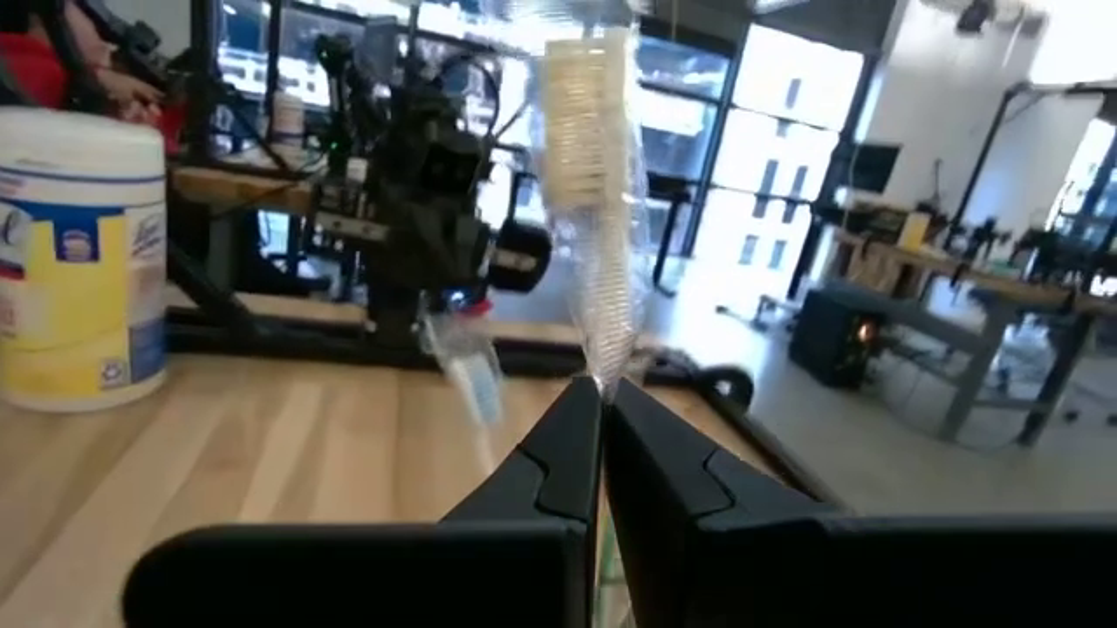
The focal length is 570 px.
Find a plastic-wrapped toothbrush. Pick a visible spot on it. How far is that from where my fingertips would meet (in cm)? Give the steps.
Where the fingertips would meet: pixel (611, 404), depth ≈ 10.9 cm
Plastic-wrapped toothbrush: pixel (590, 154), depth ≈ 10.3 cm
Forward = object depth - fingertip depth = 10.3 - 10.9 = -0.6 cm
Right of the fingertips ≈ -0.4 cm
Down from the fingertips ≈ -4.6 cm
Straight-line distance = √(forward² + right² + down²) = √((-0.6)² + (-0.4)² + (-4.6)²) = 4.7 cm
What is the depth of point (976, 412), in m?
3.131
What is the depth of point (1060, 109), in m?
3.170
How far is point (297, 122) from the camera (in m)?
2.180
